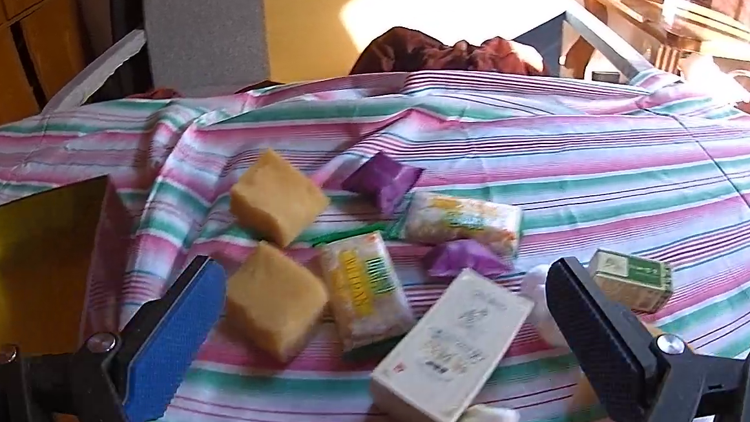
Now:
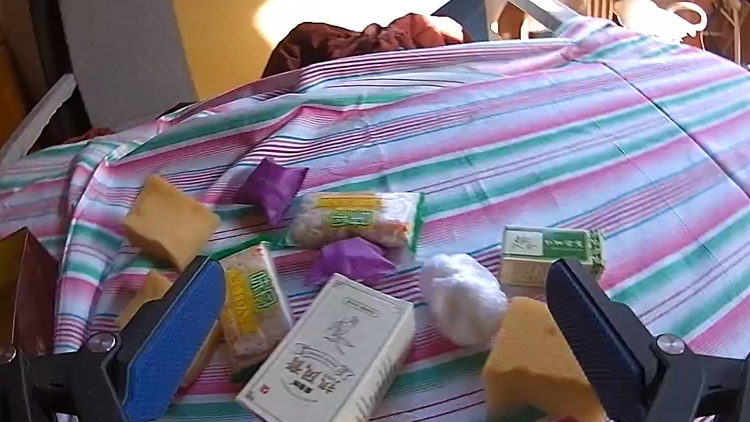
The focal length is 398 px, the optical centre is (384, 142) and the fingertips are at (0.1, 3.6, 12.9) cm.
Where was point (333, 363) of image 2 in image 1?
[466, 347]
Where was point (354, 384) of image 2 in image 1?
[485, 368]
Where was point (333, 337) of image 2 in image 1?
[465, 324]
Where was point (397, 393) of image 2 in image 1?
[495, 383]
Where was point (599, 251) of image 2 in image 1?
[670, 281]
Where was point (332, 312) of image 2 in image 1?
[464, 302]
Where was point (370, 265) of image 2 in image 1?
[489, 265]
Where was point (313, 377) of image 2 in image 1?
[448, 359]
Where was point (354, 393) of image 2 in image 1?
[483, 376]
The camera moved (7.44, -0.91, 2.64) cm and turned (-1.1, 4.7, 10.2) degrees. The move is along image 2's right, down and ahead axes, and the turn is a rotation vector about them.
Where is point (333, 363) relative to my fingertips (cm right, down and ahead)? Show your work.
Match in image 1: (466, 347)
Lens distortion: too large to triangulate
Depth by eye ≈ 17.8 cm
Right of the camera ≈ -2.6 cm
Down from the camera ≈ 11.2 cm
Offset = (right, down, depth) − fingertips = (-2.6, 11.2, 17.8) − (0.1, 3.6, 12.9) = (-2.7, 7.6, 4.9) cm
Between the fingers? no
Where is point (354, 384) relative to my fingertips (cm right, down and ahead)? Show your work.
Match in image 1: (485, 368)
Lens distortion: too large to triangulate
Depth by eye ≈ 16.7 cm
Right of the camera ≈ -1.5 cm
Down from the camera ≈ 11.8 cm
Offset = (right, down, depth) − fingertips = (-1.5, 11.8, 16.7) − (0.1, 3.6, 12.9) = (-1.6, 8.2, 3.8) cm
Between the fingers? no
